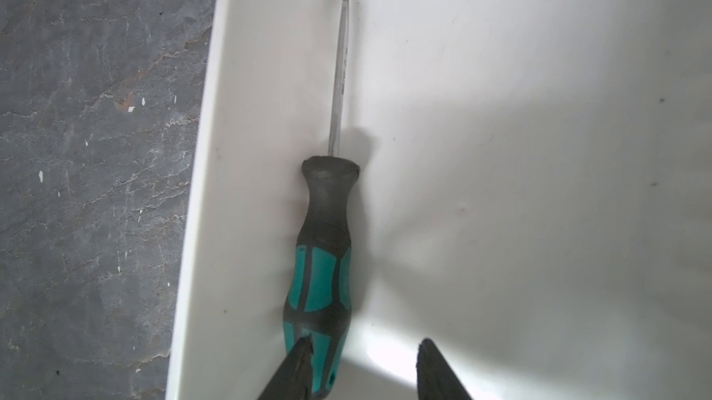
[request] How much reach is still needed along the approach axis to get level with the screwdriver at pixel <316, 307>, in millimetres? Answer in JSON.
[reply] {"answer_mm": 14}
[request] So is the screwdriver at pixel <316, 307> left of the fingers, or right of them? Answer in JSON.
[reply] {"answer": "left"}
